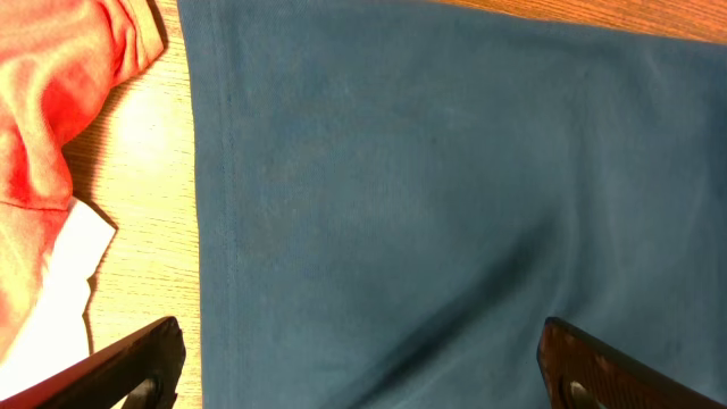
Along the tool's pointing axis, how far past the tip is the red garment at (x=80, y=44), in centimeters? Something like 12.0 cm.
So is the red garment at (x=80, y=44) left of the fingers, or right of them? That's left.
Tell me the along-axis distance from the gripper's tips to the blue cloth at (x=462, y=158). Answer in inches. 5.9 in forward.
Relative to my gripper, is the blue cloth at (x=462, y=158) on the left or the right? Going by the photo, right.
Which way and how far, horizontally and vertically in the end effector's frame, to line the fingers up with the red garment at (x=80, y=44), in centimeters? It's 13.5 cm left and 6.4 cm up.
